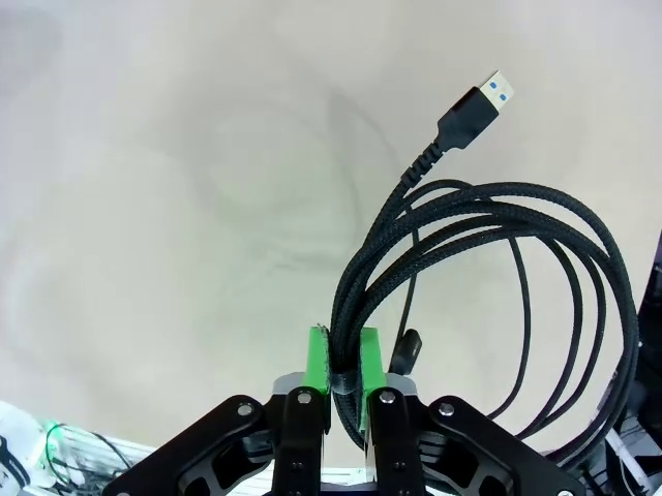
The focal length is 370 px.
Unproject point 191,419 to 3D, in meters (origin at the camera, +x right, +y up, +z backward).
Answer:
(-0.156, -0.180, -0.366)

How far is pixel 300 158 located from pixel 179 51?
0.133m

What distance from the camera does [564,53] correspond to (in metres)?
0.246

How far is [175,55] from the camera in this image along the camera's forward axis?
9.73 inches

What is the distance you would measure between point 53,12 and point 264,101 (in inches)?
9.50

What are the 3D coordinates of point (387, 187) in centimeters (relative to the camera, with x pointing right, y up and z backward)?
(4.3, 5.3, -28.7)

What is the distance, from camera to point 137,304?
1.044 feet

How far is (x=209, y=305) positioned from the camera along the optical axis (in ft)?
1.046

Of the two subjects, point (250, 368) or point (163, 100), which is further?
point (250, 368)

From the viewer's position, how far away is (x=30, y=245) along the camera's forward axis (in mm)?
296

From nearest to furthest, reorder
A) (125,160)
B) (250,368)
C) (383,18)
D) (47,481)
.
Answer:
(383,18) < (125,160) < (250,368) < (47,481)

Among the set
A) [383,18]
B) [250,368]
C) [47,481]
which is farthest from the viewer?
[47,481]

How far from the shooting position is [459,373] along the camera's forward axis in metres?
0.350

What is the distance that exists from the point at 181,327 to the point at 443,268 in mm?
243

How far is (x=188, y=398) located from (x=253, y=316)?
131 mm

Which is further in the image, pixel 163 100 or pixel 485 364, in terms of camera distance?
pixel 485 364

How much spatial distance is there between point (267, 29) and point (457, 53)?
0.147 metres

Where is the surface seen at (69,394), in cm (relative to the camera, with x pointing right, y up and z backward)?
(-32.7, -17.2, -36.1)

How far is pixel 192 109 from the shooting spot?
0.862 feet

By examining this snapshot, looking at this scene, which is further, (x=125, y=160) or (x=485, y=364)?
(x=485, y=364)

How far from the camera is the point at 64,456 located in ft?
1.858

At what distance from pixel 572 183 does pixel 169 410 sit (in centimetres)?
47.0

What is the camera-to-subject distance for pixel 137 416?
36.8 cm
